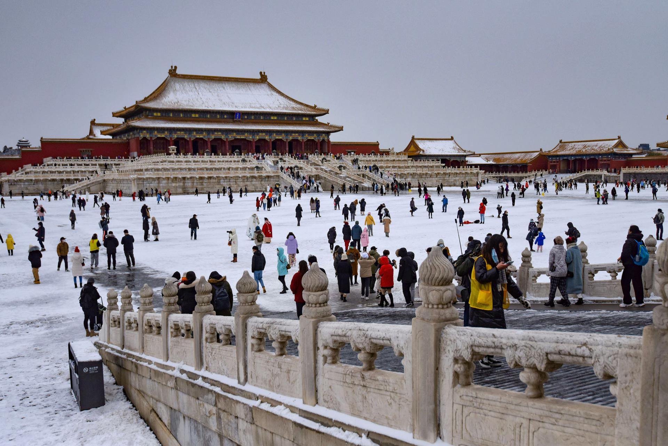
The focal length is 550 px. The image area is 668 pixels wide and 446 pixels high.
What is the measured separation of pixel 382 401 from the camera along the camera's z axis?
14.4ft

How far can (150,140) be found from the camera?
222ft

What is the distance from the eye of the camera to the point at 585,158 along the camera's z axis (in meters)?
78.3

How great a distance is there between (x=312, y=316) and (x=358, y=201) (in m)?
31.2

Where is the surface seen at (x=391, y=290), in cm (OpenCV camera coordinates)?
(149, 173, 1403)

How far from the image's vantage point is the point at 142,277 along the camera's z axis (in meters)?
17.2

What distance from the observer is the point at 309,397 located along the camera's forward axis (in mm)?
5062

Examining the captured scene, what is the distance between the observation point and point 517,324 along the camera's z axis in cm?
831

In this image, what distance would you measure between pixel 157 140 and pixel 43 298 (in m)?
56.7

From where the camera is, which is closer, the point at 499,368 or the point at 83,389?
the point at 499,368

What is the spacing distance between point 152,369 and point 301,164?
50776mm

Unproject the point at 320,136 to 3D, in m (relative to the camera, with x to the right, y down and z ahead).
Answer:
(-1.86, -12.25, 77.75)

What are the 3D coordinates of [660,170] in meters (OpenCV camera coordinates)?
(39.57, -6.40, 66.31)

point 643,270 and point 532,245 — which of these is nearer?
point 643,270

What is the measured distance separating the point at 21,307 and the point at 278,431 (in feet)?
38.2

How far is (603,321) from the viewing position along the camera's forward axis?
8.13m

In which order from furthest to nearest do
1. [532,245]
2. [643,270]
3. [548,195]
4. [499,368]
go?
[548,195]
[532,245]
[643,270]
[499,368]

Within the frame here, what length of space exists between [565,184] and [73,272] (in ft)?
171

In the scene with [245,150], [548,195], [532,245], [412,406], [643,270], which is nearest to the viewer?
[412,406]

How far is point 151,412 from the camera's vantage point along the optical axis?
8.40m

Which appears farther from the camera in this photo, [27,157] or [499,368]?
[27,157]

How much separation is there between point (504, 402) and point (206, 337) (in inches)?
167

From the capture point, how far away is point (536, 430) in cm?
344
